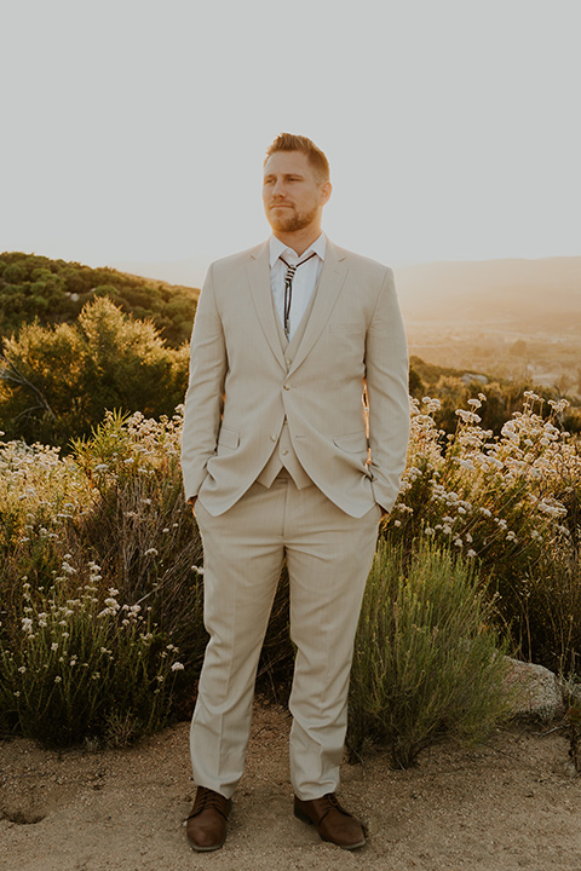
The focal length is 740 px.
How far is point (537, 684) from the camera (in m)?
3.55
